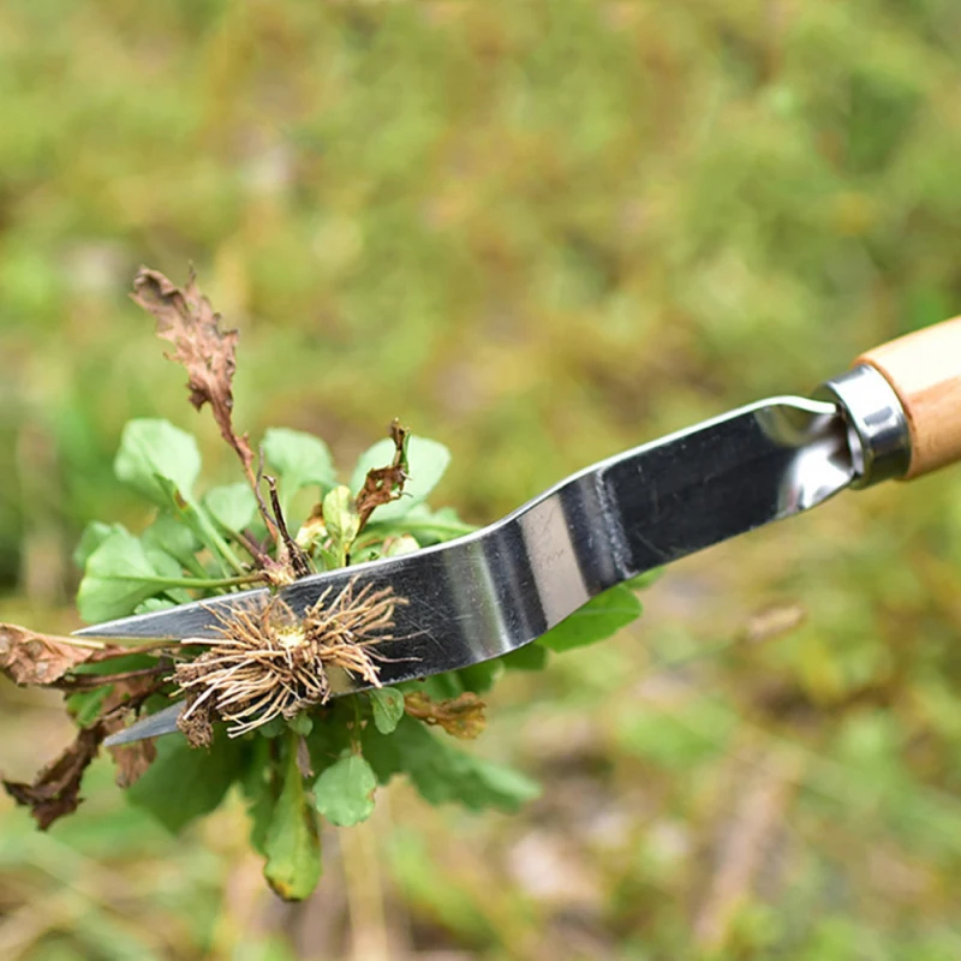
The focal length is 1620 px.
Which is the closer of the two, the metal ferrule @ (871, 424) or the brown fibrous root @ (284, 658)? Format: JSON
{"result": "brown fibrous root"}
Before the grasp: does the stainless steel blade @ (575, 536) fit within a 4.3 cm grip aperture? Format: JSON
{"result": true}
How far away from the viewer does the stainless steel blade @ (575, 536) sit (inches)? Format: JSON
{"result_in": 13.1}
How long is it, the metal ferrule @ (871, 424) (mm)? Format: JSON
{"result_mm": 26}
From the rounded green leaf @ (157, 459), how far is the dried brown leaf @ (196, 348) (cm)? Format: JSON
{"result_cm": 3.1}
